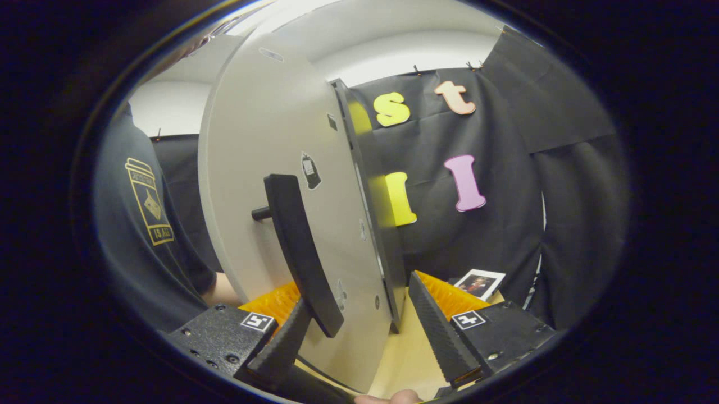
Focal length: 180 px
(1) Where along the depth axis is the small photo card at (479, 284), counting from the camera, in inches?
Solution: 16.7
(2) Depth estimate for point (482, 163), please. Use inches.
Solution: 29.5
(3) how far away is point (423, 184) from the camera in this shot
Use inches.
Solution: 33.7
